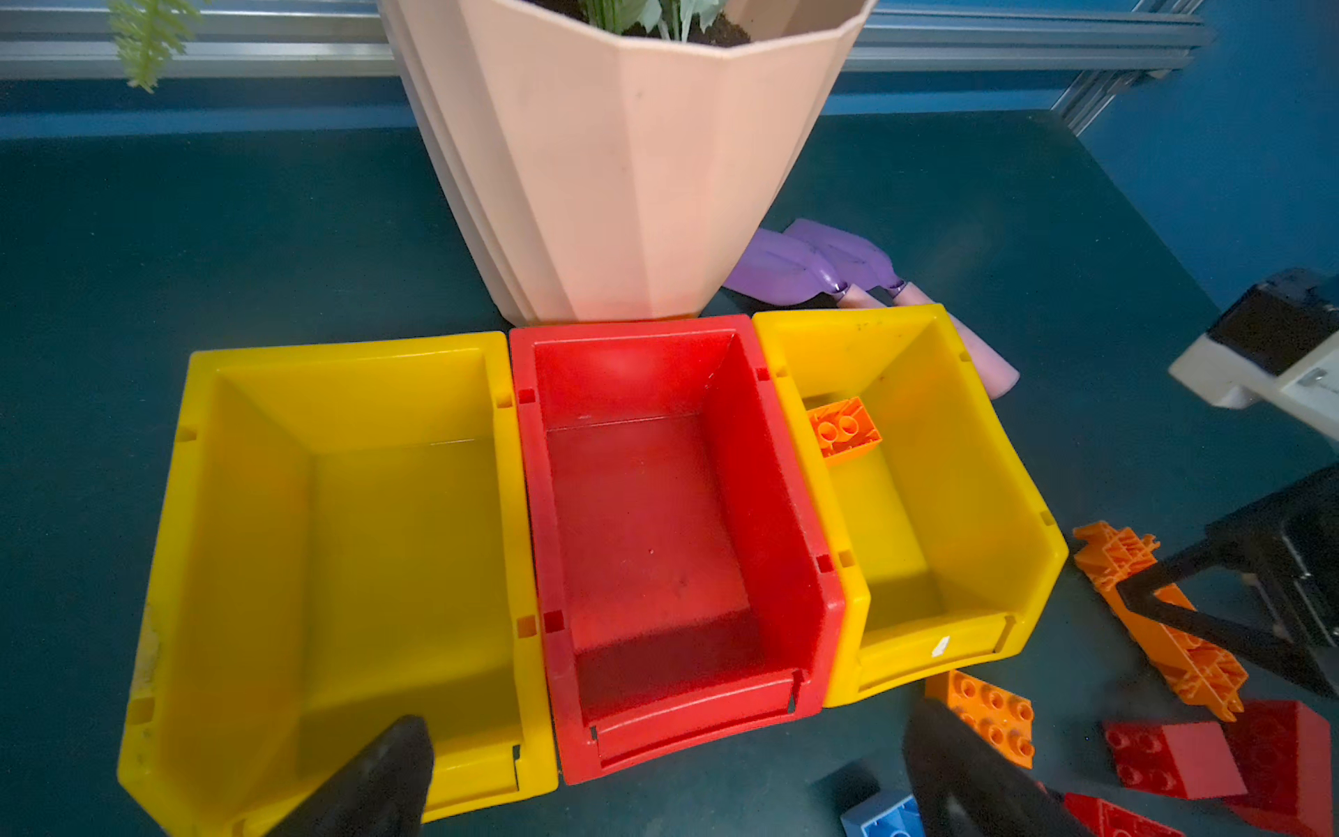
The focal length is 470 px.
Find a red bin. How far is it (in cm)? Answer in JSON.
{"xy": [690, 591], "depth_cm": 25.8}
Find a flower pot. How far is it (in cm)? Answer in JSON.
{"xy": [616, 149], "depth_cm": 15.9}
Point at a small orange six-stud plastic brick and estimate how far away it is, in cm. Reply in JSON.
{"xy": [992, 710], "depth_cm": 24.5}
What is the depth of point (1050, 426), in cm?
35.6
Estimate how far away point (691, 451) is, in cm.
28.9
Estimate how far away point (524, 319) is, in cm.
26.5
